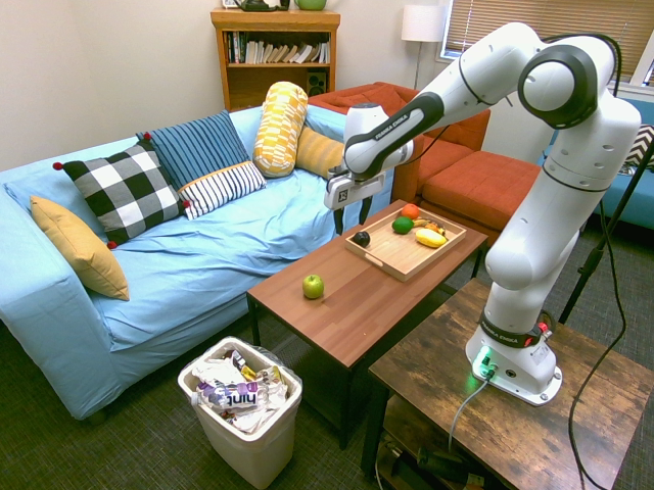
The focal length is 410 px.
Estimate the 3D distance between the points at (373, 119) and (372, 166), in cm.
14.5
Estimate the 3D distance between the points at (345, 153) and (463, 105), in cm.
26.5
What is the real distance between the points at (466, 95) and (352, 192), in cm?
40.2
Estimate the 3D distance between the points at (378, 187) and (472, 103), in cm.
41.8
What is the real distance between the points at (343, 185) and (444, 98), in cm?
34.8
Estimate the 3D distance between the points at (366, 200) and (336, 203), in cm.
12.8
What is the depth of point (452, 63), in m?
0.763
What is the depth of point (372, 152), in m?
0.869
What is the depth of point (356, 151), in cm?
88.7
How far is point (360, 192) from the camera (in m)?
1.100
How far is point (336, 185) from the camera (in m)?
1.024
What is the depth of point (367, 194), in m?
1.126
